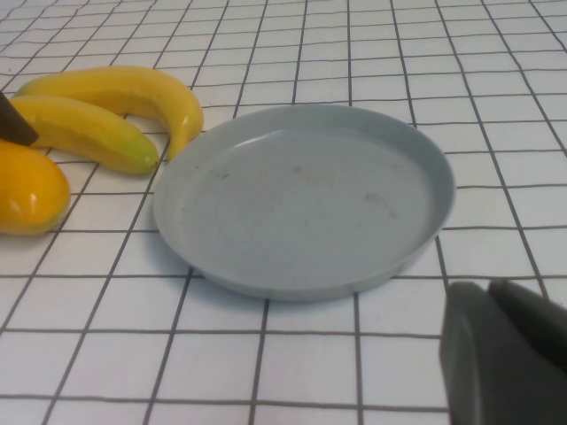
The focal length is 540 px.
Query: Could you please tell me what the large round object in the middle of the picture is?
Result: A shallow plate
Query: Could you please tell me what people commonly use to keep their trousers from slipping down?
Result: A belt
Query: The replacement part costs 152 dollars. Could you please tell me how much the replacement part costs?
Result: 152 dollars
Query: Is the bananas near <115, 88> less than 8.6 in from the camera?
Result: No.
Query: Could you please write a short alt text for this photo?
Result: An empty grey plate sits on a white tiled surface with yellow fruit to its left.
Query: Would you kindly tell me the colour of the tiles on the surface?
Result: The tiles are white.
